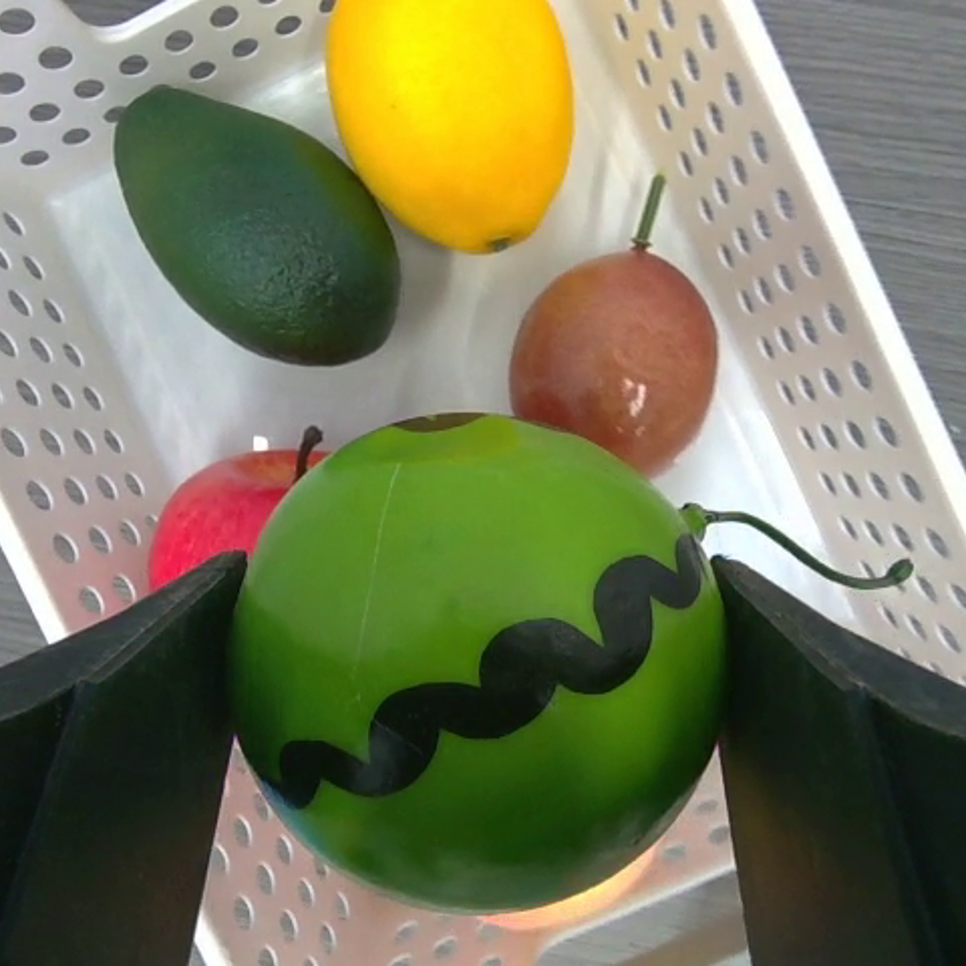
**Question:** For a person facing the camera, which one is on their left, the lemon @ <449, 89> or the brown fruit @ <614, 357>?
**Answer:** the brown fruit

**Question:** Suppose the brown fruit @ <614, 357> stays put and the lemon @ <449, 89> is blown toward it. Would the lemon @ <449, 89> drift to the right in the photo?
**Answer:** yes

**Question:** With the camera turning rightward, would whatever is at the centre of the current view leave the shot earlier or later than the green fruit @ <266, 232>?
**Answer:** later

